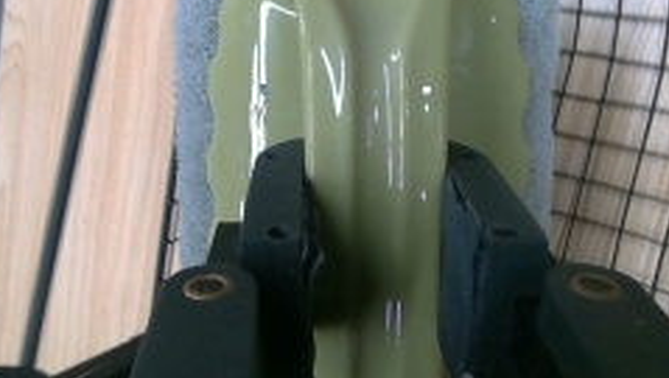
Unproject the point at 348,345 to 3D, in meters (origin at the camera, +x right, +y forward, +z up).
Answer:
(0.002, 0.094, -0.024)

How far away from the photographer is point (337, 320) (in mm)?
93

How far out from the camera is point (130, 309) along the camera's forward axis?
1.009 feet

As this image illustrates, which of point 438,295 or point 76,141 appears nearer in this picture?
point 438,295

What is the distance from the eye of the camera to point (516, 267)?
7.8 cm

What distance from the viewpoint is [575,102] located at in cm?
19.8

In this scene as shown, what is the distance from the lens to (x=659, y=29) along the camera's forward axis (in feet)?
0.603

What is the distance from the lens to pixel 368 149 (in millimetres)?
90

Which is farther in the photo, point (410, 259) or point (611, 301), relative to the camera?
point (410, 259)

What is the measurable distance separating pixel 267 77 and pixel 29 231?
0.292 metres

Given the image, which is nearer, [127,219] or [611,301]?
[611,301]

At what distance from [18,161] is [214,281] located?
31.5 cm

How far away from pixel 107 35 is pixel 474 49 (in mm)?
241

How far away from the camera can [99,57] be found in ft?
0.985

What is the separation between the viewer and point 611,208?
19.7cm

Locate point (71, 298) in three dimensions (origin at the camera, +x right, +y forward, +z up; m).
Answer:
(-0.144, 0.329, -0.060)

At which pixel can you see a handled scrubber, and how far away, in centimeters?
[370, 74], 8.9 centimeters
